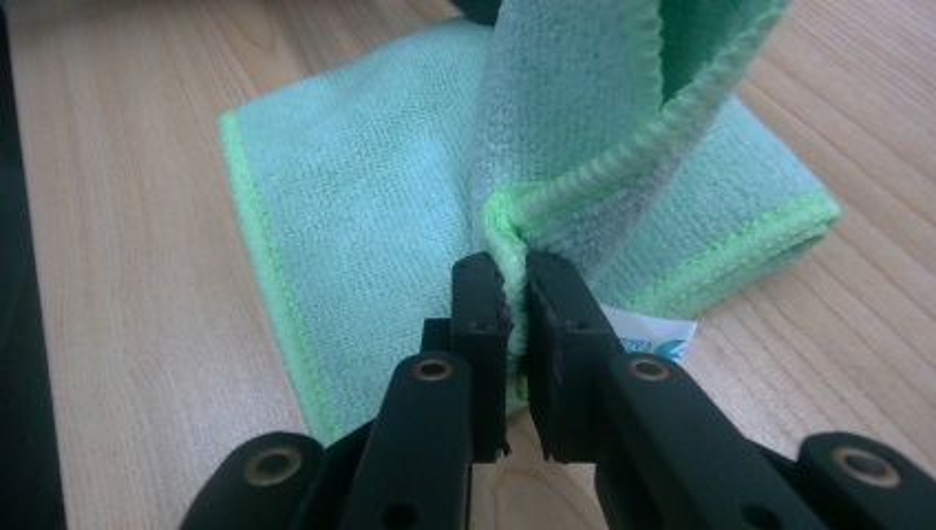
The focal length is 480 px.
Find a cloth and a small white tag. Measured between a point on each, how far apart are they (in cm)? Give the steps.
Cloth: at (502, 140), depth ~ 10.1 cm
Small white tag: at (647, 334), depth ~ 8.8 cm
Gap in the image plane ~ 4.7 cm
Depth gap = 10.1 - 8.8 = 1.3 cm
Straight-line distance = sqrt(gap in the image plane**2 + depth gap**2) = sqrt(4.7**2 + 1.3**2) = 4.9 cm
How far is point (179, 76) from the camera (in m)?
0.185
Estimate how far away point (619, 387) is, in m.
0.064
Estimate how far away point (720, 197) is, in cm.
9.2
